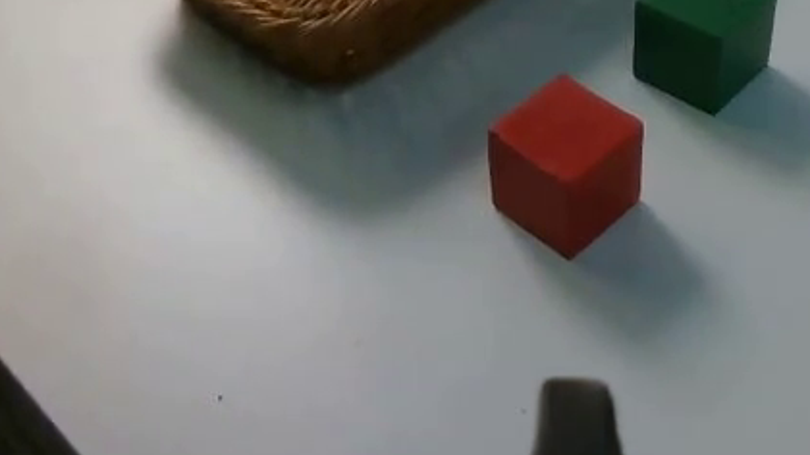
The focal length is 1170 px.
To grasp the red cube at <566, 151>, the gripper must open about 0.071 metres.
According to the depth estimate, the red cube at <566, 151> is 0.496 metres from the camera.
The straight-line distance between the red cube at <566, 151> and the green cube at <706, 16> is 0.110 metres.
